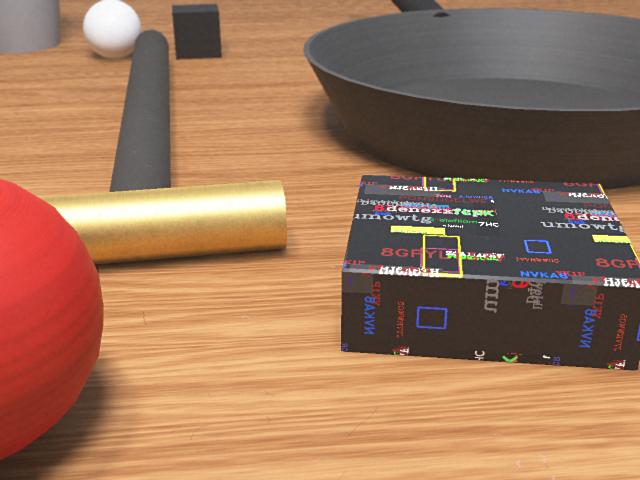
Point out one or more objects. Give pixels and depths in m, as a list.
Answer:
- cube [196,31]: 0.590 m
- ball [111,29]: 0.574 m

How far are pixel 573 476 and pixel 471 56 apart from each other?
38.1 centimetres

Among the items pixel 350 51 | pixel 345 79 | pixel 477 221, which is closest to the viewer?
pixel 477 221

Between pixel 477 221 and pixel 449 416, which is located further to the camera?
pixel 477 221

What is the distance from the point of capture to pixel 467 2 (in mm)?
821

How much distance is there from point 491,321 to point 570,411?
0.109ft

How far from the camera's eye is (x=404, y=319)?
235mm

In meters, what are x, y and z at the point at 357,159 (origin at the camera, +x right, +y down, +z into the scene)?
(0.019, -0.041, 0.398)

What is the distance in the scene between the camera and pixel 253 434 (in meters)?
0.209

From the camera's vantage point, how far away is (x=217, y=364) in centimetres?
23.8

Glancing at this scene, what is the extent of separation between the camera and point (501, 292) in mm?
227

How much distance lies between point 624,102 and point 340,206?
0.226 m

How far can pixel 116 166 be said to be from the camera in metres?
0.332

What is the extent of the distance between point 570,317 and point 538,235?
0.033 m

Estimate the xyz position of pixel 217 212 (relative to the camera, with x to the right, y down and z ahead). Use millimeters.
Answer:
(-38, -10, 288)

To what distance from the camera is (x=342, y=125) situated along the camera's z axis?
44.8 centimetres

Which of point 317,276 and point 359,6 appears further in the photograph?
point 359,6

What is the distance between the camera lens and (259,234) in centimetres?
29.2
